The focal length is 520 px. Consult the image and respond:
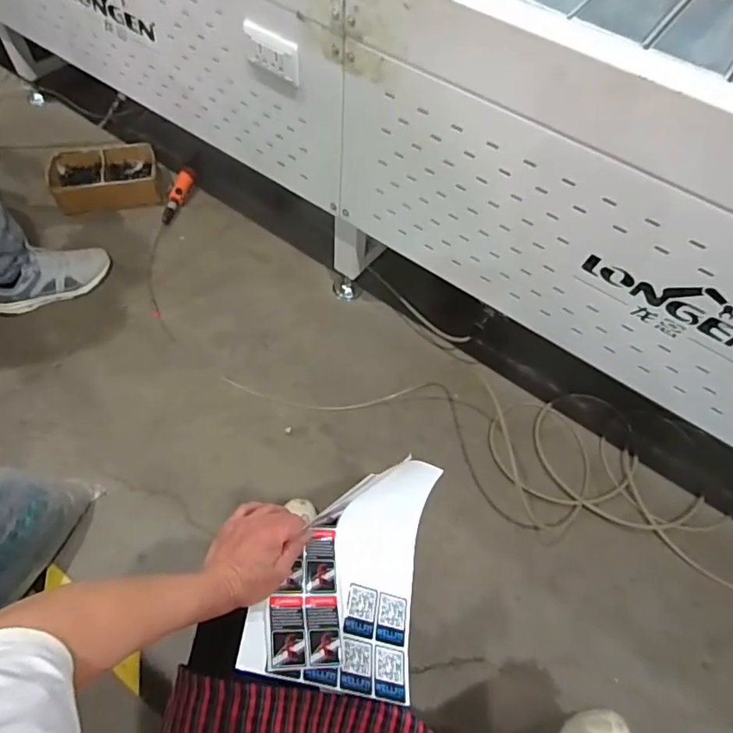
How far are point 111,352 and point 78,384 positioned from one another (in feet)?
0.320

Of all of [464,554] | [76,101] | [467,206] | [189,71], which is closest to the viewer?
[467,206]

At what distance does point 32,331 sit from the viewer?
47.10 inches

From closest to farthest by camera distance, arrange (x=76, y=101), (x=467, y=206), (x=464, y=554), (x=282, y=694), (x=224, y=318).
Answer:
(x=282, y=694) < (x=467, y=206) < (x=464, y=554) < (x=224, y=318) < (x=76, y=101)

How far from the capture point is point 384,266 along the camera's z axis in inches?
49.71

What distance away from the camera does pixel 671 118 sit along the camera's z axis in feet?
1.925

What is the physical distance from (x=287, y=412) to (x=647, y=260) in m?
0.736

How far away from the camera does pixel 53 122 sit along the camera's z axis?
5.833 ft

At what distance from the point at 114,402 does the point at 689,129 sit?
1.101m

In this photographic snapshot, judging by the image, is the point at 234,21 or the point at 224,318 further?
the point at 224,318

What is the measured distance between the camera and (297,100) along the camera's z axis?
3.074ft

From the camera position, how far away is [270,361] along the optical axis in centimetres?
119.7

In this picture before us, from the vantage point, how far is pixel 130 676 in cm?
84.6

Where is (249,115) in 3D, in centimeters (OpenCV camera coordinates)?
(-23.5, -50.4, 104.5)

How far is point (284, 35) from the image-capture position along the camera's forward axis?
0.848m

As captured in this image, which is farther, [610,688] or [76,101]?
[76,101]

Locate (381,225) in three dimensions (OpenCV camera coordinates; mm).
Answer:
(30, -277, 1022)

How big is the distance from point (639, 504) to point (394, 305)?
691 mm

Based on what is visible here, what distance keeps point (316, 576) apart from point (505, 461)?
0.642 m

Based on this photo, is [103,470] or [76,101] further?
[76,101]

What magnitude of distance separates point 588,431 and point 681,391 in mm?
331

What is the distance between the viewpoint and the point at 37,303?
4.001 feet

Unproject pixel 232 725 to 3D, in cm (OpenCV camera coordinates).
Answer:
(-12.0, 32.1, 46.5)
